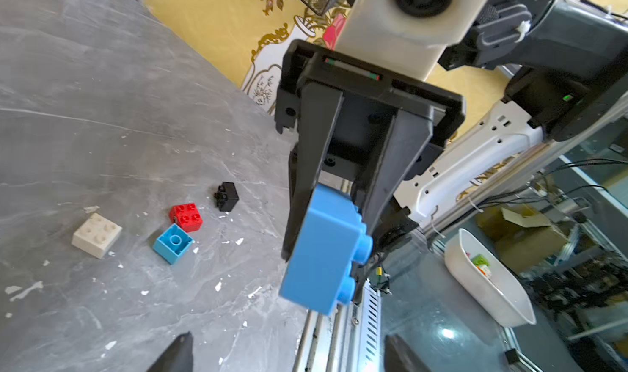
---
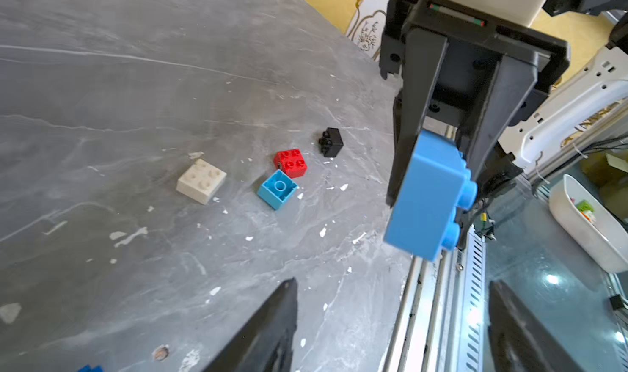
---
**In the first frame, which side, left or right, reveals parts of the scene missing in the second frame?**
right

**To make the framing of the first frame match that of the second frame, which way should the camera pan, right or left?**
left

